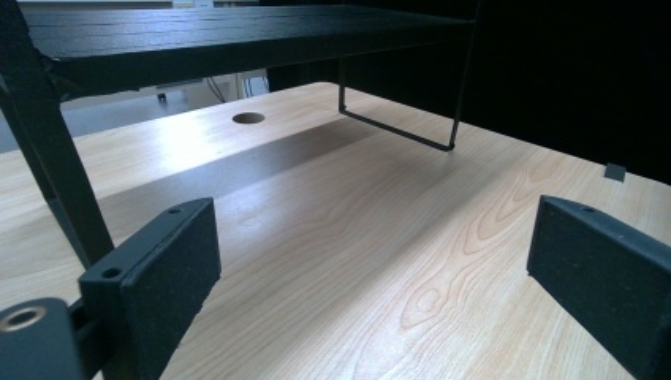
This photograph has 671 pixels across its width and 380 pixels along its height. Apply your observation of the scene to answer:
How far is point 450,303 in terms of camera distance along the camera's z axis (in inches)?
8.81

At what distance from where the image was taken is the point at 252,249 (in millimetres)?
260

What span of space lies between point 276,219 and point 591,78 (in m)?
0.575

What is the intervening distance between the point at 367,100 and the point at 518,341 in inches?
18.45

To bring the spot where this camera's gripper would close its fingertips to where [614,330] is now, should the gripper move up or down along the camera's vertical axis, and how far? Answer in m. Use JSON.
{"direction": "down", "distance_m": 0.023}

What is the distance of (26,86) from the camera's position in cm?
11.7

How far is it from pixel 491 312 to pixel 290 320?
0.418 feet

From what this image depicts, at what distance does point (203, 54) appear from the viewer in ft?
0.529

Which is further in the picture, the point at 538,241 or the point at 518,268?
the point at 518,268

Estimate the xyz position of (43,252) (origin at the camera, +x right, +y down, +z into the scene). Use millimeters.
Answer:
(-211, 45, 246)

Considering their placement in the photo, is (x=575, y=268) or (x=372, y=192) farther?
(x=372, y=192)

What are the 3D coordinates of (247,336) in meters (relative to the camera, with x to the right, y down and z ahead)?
(-0.051, 0.083, 0.196)

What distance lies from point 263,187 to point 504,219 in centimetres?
22.6

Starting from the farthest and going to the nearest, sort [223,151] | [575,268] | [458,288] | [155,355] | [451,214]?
[223,151] → [451,214] → [458,288] → [575,268] → [155,355]

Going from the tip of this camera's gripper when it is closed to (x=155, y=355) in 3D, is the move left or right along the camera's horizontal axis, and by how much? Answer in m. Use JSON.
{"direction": "left", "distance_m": 0.044}

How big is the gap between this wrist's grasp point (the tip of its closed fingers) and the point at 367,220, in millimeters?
185

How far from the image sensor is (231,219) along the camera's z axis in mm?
291

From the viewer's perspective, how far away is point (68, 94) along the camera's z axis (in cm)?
12.8

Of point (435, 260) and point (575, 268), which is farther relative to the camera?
point (435, 260)

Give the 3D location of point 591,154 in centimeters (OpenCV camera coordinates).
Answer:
(43.6, -6.2, 58.3)

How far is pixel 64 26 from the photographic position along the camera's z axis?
190mm

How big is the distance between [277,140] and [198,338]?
0.281 meters

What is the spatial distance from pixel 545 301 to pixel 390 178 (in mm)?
181

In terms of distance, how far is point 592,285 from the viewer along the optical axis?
0.265 ft

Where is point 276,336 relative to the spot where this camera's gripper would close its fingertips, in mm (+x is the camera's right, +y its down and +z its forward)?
(-44, 76, 83)

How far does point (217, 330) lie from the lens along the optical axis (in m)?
0.198

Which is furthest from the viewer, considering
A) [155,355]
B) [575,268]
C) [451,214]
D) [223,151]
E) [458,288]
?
[223,151]
